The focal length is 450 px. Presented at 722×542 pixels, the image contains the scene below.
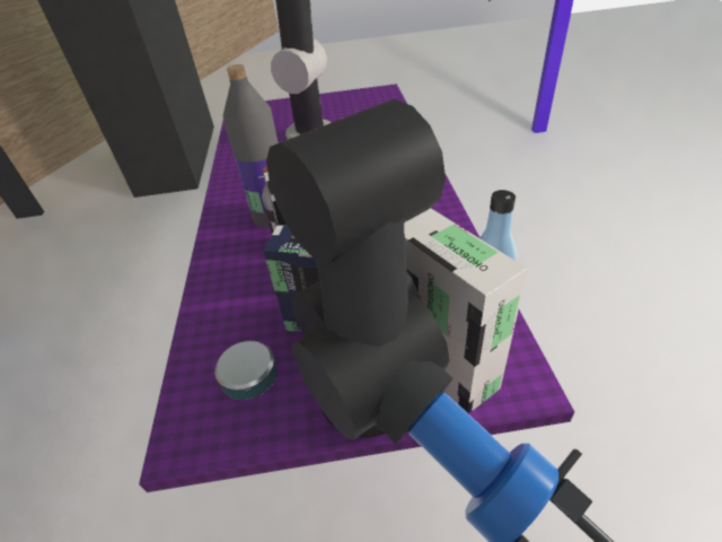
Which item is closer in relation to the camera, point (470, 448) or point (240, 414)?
point (470, 448)

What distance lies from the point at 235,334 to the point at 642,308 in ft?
5.482

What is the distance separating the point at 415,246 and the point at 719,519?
1336mm

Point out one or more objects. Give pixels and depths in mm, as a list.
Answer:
- box [466,302]: 483 mm
- bottle [249,138]: 814 mm
- can [246,370]: 639 mm

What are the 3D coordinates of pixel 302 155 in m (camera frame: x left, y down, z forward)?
(0.041, -0.082, 0.321)

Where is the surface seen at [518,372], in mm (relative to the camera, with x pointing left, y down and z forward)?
(-225, 144, 644)

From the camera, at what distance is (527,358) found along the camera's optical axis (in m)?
0.659

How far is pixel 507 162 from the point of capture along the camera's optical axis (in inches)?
105.29

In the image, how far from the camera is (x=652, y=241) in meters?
2.059

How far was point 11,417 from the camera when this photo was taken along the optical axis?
64.08 inches

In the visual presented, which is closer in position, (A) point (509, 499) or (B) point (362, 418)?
(A) point (509, 499)

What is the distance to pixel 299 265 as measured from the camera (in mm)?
628

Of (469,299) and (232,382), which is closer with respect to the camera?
(469,299)

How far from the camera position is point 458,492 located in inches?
51.84

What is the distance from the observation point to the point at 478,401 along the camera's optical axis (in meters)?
0.600

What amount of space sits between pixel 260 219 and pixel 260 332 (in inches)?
11.54

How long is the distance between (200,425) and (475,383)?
1.232ft

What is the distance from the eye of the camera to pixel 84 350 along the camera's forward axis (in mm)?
1837
